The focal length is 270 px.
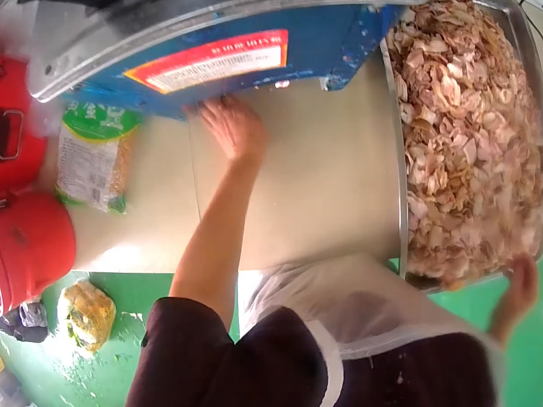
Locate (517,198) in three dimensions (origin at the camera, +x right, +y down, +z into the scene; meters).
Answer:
(0.483, -0.018, 0.370)

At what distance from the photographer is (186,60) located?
17.2 centimetres

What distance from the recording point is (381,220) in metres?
0.44

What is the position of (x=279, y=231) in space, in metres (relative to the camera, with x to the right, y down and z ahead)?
(0.013, 0.048, 0.464)

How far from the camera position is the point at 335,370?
131 mm

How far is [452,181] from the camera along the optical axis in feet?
1.22

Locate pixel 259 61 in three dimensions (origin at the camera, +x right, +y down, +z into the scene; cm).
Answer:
(-1.1, -12.0, 20.7)

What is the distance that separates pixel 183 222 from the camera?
484mm

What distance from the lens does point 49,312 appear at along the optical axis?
1.65 metres

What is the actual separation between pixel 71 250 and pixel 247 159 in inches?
18.97

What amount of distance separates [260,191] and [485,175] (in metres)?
0.40

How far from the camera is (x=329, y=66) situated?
251 mm

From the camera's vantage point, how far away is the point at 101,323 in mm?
1314

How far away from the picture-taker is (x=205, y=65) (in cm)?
19.4
